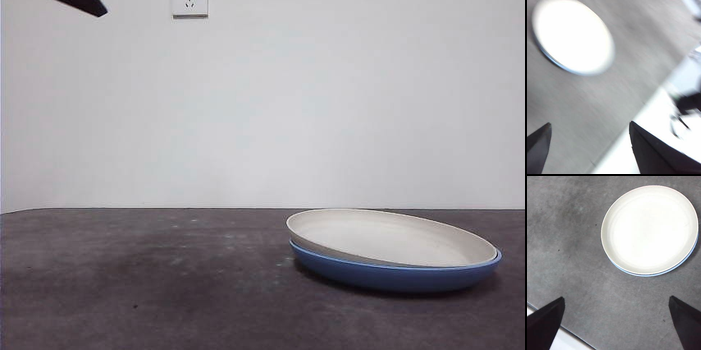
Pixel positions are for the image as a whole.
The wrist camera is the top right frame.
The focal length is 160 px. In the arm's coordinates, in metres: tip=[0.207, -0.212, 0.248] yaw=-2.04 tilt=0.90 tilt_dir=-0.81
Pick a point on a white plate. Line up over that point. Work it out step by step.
White plate: at (574, 36)
Spot straight below the gripper: (545, 154)
Error right in the image: about 0.036 m
Error up in the image: about 0.287 m
Image right, in the arm's axes = (cos(yaw), sin(yaw)) = (cos(-2.04), sin(-2.04)) = (-0.452, -0.892)
Image up, in the arm's axes = (-sin(yaw), cos(yaw)) = (0.892, -0.452)
Move = error right * image right + error up * image up = 0.036 * (-0.452, -0.892) + 0.287 * (0.892, -0.452) = (0.240, -0.162) m
Target = tip + move = (0.207, -0.212) + (0.240, -0.162) = (0.447, -0.374) m
Length of the move = sqrt(0.240^2 + (-0.162)^2) = 0.290 m
Lined up to begin with (within 0.02 m)? 0.290 >= 0.02, so no
